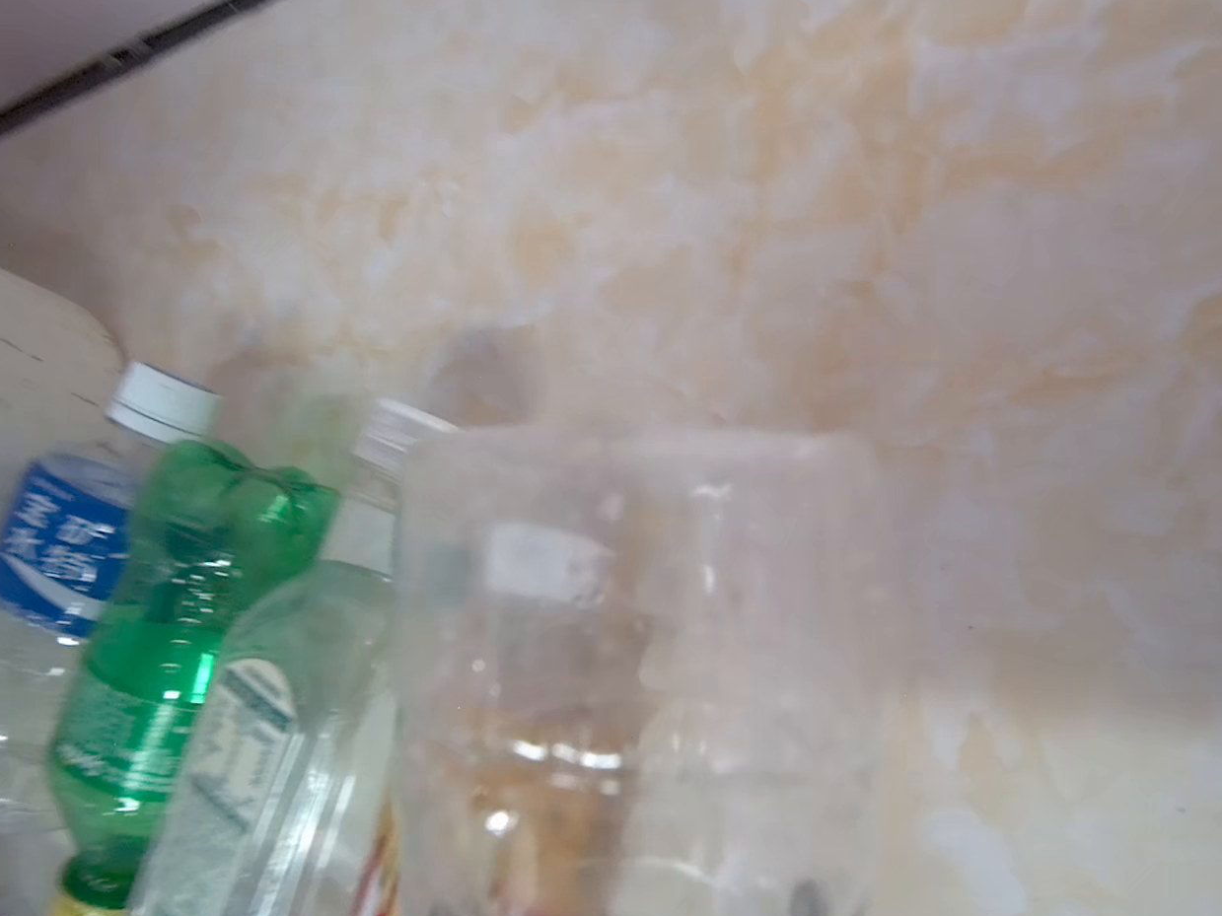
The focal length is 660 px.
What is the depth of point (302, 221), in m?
0.281
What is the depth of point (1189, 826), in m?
0.139
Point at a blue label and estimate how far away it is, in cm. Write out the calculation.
Position in the image: (59, 555)
Edge pixels: (25, 618), (89, 491)
Span in pixels = √((89 − 25)² + (618 − 491)²) = 142 px
Physical span ≈ 4.6 cm
Distance from the camera = focal length × physical span ÷ span in pixels = 660 × 4.6 ÷ 142 = 21.4 cm
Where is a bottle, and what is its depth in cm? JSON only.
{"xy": [224, 522], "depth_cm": 20.4}
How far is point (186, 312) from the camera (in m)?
0.306
